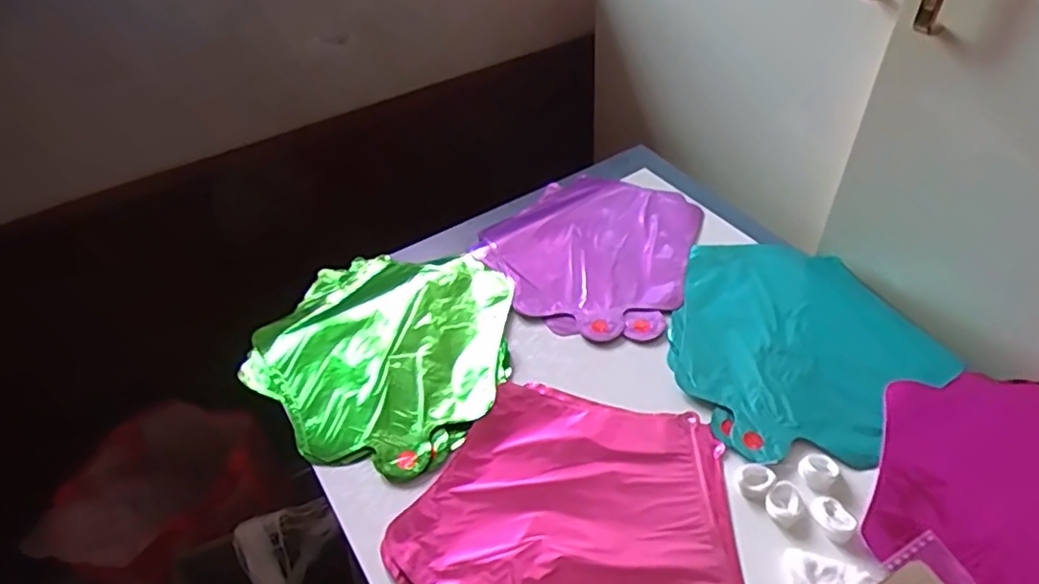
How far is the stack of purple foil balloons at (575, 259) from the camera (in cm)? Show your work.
Opposite edges: (475, 254), (689, 254)
Physical span ≈ 22.6 cm
Span in the image = 689 − 475 = 214 px
Focal length ≈ 630 px
Distance = focal length × physical span ÷ span in the image = 630 × 22.6 ÷ 214 = 66.5 cm
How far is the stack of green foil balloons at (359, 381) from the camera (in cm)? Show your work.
Opposite edges: (237, 371), (510, 371)
Physical span ≈ 25.3 cm
Span in the image = 510 − 237 = 273 px
Distance = focal length × physical span ÷ span in the image = 630 × 25.3 ÷ 273 = 58.4 cm
